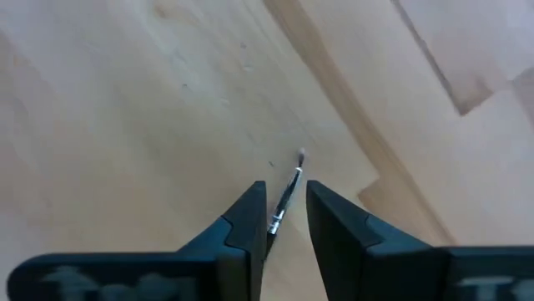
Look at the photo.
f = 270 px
How far is the fingertip position from the thin brush @ 290,184? Answer in a sentence.
It's 0.6 inches.
